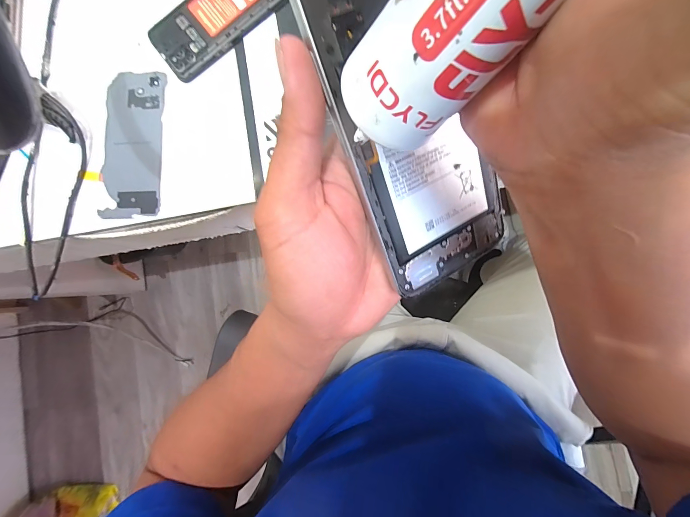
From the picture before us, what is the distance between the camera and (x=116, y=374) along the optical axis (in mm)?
1233

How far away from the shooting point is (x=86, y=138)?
337 mm

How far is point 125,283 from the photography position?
1.091 m

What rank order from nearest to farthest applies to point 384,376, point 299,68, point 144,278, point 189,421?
point 299,68
point 189,421
point 384,376
point 144,278

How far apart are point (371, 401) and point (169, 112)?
14.58 inches

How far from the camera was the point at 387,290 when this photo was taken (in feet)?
0.569

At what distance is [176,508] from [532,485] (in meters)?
0.238

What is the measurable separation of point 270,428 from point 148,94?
36.0 cm

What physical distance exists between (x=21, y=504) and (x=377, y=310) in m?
1.667

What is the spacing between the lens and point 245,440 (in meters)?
0.242

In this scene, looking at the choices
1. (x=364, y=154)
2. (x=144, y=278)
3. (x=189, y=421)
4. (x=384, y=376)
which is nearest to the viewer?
(x=364, y=154)

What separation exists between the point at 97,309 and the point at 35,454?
24.89 inches

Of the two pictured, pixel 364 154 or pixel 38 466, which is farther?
pixel 38 466

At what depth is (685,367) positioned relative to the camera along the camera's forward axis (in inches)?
5.35

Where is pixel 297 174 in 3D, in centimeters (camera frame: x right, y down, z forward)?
(-1.8, -3.3, 12.4)

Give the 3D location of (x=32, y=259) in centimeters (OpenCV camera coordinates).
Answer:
(-33.6, 0.1, 34.1)

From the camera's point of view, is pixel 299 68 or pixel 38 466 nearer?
pixel 299 68

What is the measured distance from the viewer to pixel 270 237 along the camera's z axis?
0.128 metres

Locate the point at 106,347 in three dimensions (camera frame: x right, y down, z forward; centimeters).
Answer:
(-89.5, 33.3, 118.6)

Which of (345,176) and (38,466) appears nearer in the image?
(345,176)

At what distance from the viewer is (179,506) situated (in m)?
0.219

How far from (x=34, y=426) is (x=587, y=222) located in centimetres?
180.7

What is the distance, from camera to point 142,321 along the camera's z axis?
117.8cm
